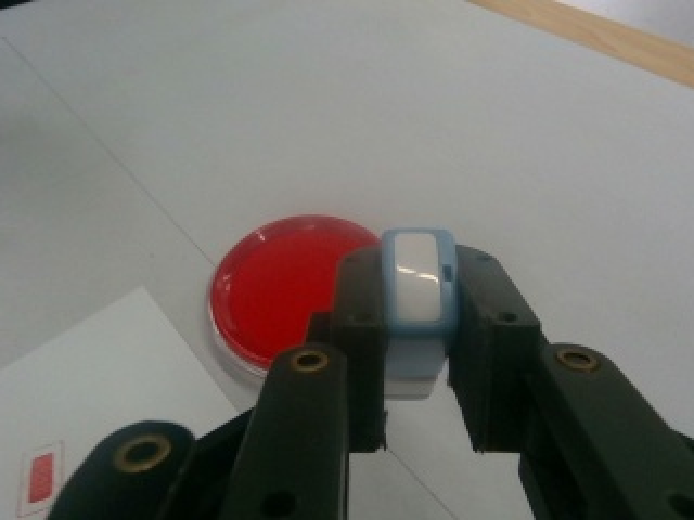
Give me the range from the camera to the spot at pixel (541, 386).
6.7 centimetres.
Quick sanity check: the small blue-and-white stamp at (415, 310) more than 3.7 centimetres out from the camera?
Yes.
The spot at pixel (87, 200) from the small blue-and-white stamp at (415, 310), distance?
22.6 centimetres.
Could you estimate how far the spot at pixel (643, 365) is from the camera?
17.7 centimetres.
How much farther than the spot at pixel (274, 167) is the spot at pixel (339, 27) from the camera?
9.9 centimetres.
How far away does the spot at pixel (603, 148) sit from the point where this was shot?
25.8 centimetres.
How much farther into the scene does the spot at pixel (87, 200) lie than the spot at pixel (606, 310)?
6.0 centimetres.
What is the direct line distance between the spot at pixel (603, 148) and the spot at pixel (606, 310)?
11.3 centimetres.
